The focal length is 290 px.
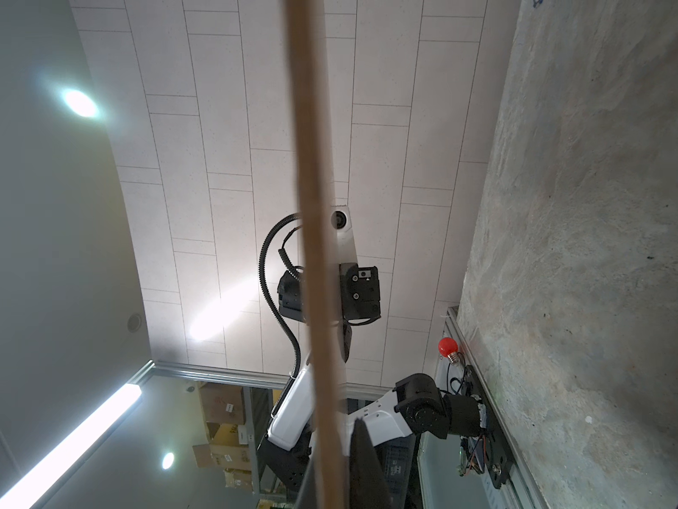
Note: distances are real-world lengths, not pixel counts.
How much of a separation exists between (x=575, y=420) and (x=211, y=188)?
839 millimetres

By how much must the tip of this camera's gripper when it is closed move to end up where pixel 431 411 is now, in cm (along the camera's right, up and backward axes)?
(15.7, -19.6, -37.6)

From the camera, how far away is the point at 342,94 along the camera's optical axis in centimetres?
67.6

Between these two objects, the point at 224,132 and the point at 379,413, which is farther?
the point at 224,132

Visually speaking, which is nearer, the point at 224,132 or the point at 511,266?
the point at 511,266

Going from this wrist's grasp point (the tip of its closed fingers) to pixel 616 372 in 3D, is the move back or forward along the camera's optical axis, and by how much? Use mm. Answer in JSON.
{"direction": "forward", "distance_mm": 149}

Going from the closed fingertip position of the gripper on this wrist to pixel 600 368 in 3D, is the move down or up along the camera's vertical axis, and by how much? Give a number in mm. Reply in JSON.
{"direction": "down", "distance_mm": 46}

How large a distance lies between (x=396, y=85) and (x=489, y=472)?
2.372 ft

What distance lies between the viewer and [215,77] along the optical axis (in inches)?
27.75

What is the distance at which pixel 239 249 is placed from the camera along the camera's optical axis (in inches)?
32.37

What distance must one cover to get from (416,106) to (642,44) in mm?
433

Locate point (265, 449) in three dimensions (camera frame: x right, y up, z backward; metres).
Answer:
(-0.133, -0.332, -0.506)

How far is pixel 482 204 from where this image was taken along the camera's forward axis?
1.998ft

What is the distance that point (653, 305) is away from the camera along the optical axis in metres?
0.22

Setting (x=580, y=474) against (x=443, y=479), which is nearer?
(x=580, y=474)

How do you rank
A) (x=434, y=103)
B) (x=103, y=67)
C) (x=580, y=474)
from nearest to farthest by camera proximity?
(x=580, y=474) < (x=434, y=103) < (x=103, y=67)

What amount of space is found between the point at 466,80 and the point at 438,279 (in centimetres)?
43.5

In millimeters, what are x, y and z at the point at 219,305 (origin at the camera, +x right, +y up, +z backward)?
(-365, -149, -885)

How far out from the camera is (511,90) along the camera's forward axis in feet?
1.72

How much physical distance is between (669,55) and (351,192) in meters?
0.56

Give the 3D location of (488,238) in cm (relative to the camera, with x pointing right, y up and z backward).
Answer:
(29.8, 2.8, -55.7)

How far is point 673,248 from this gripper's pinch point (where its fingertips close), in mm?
284

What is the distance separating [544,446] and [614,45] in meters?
0.42

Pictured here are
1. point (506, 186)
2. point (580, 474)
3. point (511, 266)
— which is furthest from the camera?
point (506, 186)

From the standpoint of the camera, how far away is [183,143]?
76.1cm

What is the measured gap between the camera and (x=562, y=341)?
0.32 meters

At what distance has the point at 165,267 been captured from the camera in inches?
34.56
